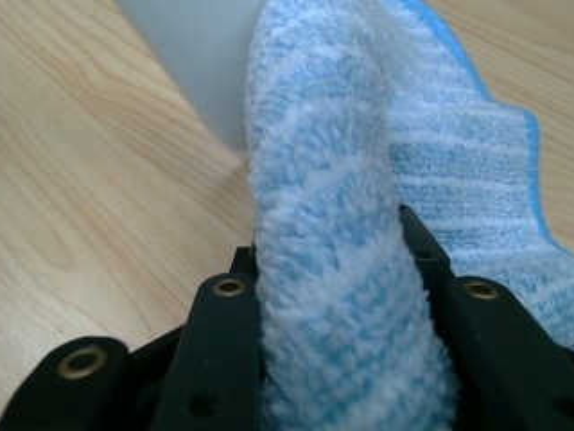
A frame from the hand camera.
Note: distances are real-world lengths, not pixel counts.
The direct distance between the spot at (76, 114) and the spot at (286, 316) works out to 149 mm.
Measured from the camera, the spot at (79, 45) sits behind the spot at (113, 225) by 36 mm.
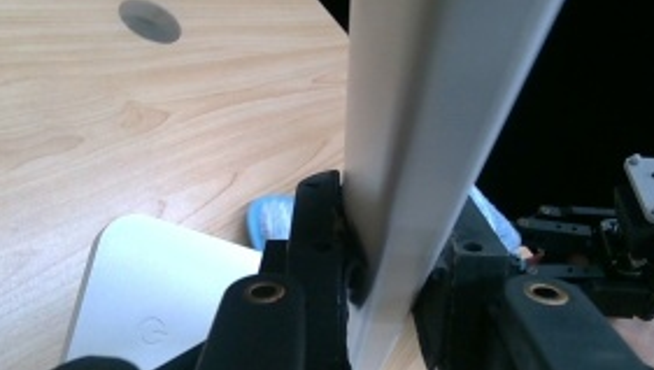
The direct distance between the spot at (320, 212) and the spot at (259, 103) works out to 342 mm.
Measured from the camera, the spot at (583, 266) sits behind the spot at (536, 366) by 276 mm.
